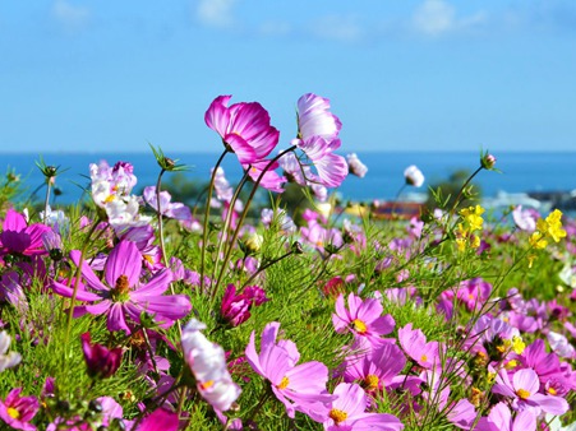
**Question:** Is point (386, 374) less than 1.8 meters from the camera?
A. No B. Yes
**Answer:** B

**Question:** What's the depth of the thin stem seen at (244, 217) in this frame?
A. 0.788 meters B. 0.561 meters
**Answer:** A

